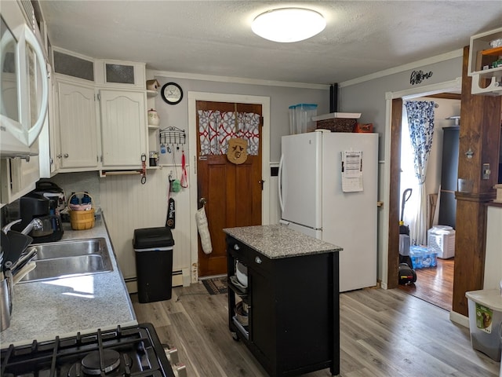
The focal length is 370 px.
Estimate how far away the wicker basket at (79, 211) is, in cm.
295.9
